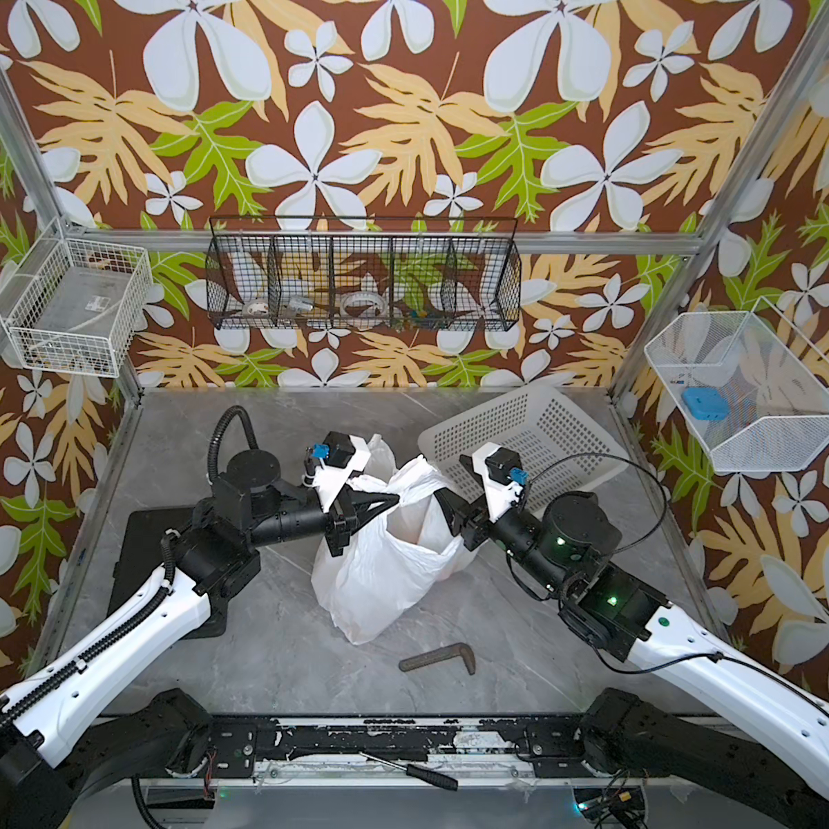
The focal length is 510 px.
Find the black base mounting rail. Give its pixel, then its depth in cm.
(560, 736), 76.9 cm
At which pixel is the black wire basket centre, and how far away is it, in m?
(298, 271), 1.008 m
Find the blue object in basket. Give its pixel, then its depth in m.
(705, 403), 0.841 m
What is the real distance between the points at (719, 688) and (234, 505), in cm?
48.7
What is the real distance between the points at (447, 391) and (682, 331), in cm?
49.9
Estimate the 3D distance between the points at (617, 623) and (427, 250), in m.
0.707
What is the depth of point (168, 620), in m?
0.483
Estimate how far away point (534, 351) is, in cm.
118.6
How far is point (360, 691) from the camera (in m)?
0.815
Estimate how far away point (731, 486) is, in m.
0.898
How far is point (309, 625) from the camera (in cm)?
88.0
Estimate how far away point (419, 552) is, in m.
0.664
